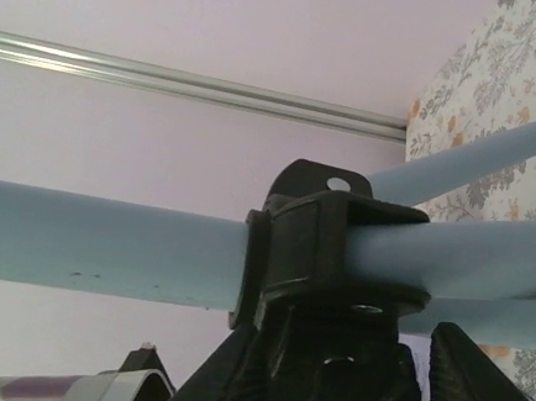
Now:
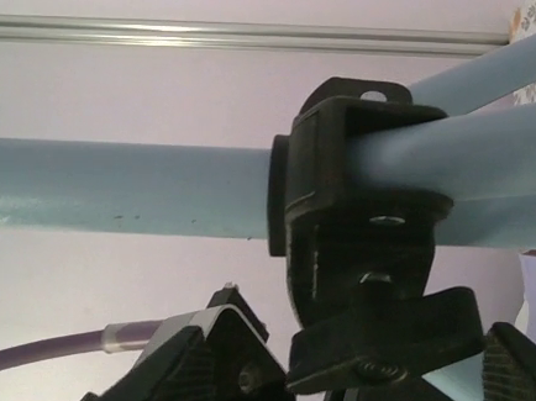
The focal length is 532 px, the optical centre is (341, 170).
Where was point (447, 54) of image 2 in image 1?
[348, 129]
